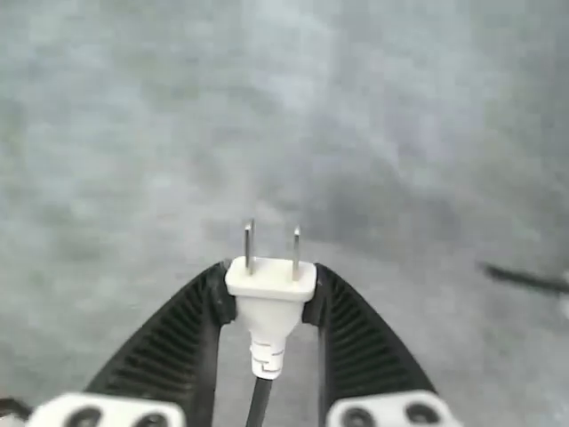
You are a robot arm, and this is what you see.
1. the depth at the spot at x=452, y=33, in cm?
13.7
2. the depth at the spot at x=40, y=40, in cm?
13.2
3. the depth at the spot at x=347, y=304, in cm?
10.9
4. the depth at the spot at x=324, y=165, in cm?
15.1
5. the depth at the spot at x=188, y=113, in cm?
14.2
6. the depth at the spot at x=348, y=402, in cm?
7.6
